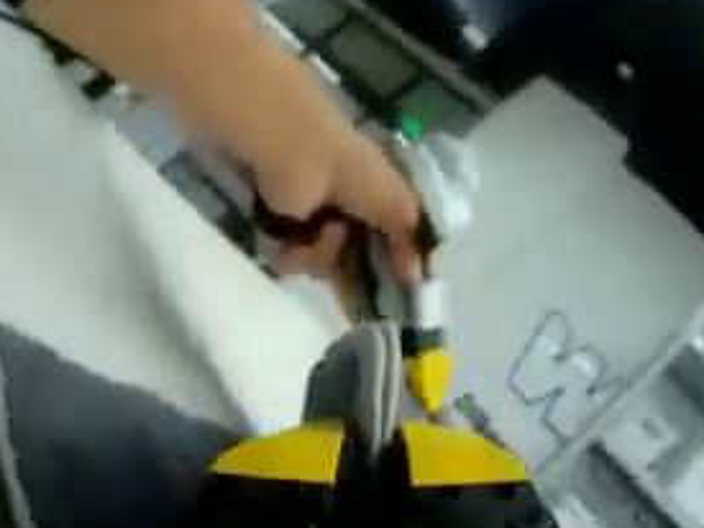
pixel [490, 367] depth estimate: 10 ft
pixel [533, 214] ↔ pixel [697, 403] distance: 5 ft
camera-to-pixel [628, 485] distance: 8 ft
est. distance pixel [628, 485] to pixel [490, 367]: 3 ft
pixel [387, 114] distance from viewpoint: 14 ft
